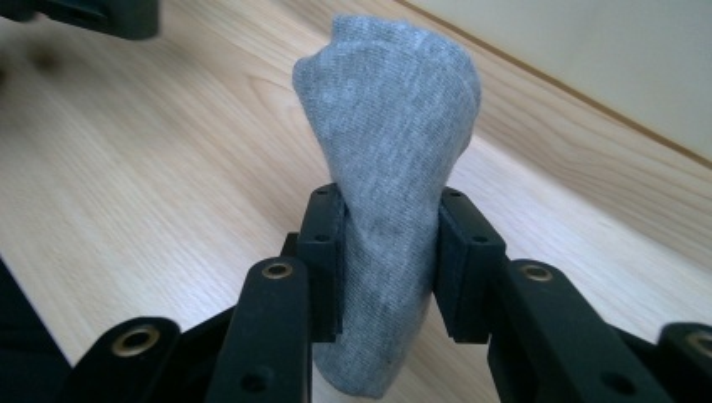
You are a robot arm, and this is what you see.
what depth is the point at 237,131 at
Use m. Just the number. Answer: 0.175
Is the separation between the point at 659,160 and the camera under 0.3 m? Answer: Yes.
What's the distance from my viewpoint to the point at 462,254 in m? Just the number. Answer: 0.075
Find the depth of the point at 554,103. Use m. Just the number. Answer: 0.161
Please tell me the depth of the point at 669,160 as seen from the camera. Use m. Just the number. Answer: 0.145
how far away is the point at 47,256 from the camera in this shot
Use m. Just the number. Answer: 0.162
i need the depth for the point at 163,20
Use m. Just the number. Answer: 0.213
